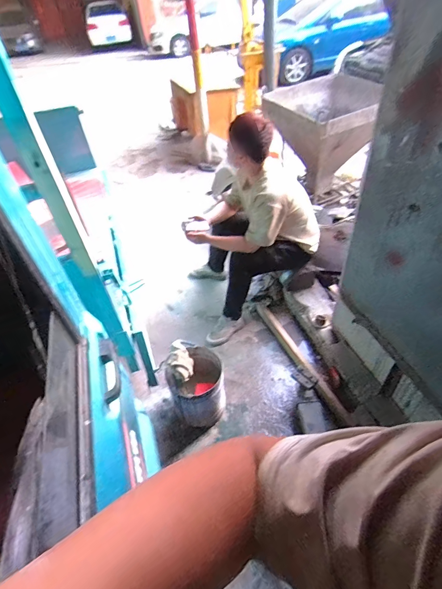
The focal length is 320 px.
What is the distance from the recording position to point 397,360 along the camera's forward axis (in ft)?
4.397

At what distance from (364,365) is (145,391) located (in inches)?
45.76

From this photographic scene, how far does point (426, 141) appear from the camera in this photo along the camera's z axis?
93.3cm

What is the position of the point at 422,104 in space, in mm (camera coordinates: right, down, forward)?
(553, -521, 888)

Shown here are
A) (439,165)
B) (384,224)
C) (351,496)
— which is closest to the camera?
(351,496)

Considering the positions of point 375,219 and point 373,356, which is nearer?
point 375,219

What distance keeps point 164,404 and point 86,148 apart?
1930mm

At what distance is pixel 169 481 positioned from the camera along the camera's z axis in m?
0.231

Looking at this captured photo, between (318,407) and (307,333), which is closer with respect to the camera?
(318,407)

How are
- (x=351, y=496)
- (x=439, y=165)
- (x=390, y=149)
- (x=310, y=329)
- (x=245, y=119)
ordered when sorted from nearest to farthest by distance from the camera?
(x=351, y=496), (x=439, y=165), (x=390, y=149), (x=245, y=119), (x=310, y=329)

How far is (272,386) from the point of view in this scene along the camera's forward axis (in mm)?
1830

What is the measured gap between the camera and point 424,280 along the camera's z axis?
110.3cm

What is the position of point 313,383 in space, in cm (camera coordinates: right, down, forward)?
(45.8, 44.5, 160.7)

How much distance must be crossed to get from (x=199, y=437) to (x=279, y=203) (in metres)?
1.266

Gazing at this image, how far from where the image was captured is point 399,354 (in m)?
1.317

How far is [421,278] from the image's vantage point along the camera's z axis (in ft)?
3.668

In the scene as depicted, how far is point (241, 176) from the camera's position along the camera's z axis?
1.856 m

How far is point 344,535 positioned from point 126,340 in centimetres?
113.1

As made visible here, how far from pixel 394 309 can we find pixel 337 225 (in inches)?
32.51

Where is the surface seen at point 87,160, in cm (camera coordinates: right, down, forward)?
(-101.1, -101.5, 244.6)

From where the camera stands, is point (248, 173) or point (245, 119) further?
point (248, 173)

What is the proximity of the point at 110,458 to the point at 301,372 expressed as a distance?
47.99 inches

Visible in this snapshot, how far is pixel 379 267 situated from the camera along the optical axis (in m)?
1.322
